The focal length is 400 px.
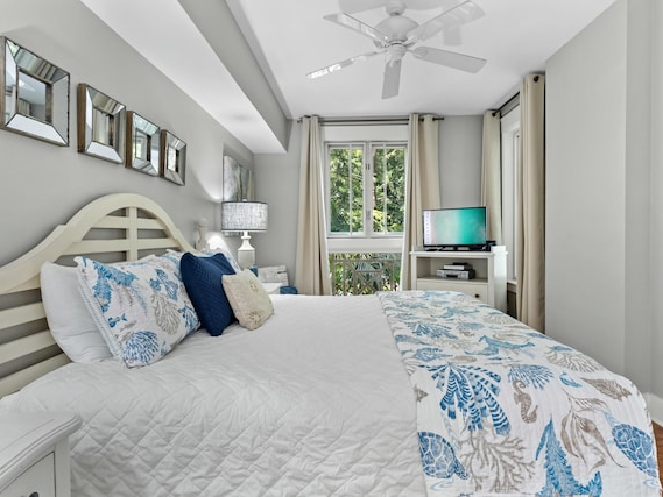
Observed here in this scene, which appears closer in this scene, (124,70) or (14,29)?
(14,29)

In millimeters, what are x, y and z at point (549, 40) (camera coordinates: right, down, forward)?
(1538, -1471, 2782)

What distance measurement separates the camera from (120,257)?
2006mm

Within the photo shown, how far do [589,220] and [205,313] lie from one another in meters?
2.46

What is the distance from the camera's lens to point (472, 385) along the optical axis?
1192 mm

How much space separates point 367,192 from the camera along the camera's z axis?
4.78 metres

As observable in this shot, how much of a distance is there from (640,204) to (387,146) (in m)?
2.88

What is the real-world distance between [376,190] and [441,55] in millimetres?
2479

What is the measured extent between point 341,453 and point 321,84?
3177 mm

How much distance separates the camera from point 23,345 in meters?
1.33

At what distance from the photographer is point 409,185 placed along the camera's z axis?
4.46 metres

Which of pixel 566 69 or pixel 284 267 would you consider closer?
pixel 566 69

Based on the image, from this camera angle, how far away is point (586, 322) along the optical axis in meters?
2.66

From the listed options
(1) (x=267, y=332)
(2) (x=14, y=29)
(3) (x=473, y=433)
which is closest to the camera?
(3) (x=473, y=433)

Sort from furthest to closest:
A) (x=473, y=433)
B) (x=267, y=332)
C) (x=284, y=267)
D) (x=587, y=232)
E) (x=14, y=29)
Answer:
(x=284, y=267) → (x=587, y=232) → (x=267, y=332) → (x=14, y=29) → (x=473, y=433)

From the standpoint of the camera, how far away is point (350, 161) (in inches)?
189

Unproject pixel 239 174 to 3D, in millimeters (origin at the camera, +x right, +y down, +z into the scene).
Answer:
(-911, -741, 4010)

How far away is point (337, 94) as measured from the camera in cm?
382

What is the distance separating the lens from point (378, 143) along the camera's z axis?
474 cm

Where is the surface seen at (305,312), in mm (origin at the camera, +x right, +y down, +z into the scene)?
(-145, 369, 2310)

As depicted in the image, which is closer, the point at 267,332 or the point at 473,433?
the point at 473,433

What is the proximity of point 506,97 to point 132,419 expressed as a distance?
13.6ft

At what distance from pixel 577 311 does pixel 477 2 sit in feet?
6.96
